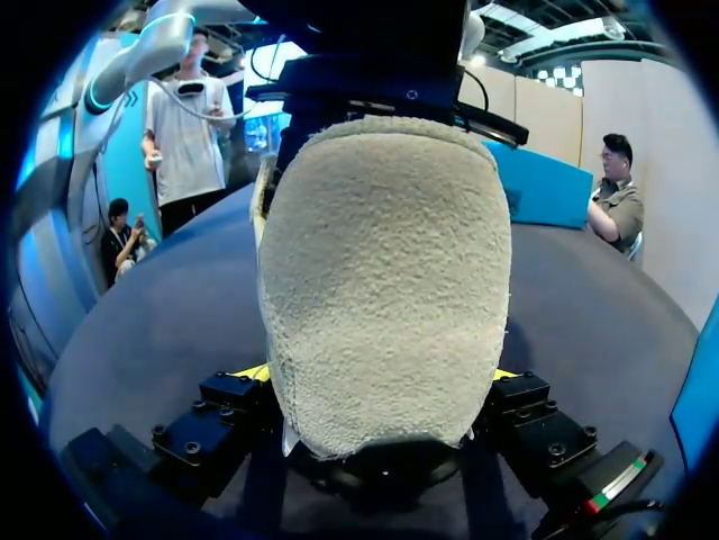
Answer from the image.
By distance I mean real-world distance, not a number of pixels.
For the log: distance between the spot at (528, 323) and the spot at (565, 246)? 25.2cm
How far is the spot at (288, 81) located from the spot at (445, 362)? 12.9cm
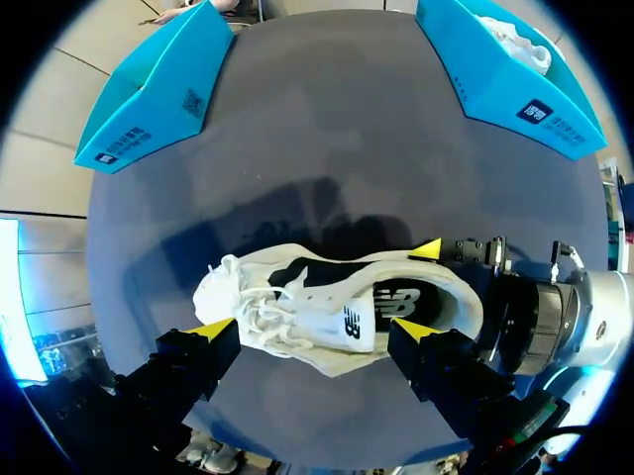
For the log: distance between the spot at (319, 269) and the spot at (344, 69)? 29.0cm
How far is the spot at (272, 279) located from the spot at (337, 345)? 8.0cm
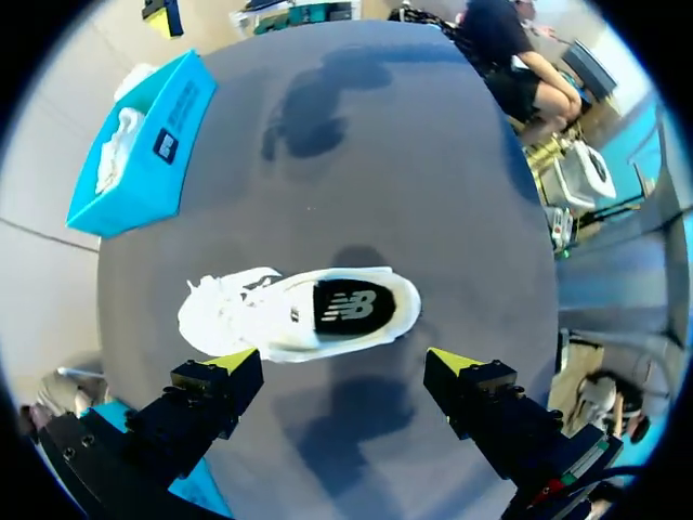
For the log: distance between the spot at (253, 282) and the spot at (269, 347)? 9.2cm
How far is the spot at (248, 364) located from the spot at (243, 92)? 52.5cm
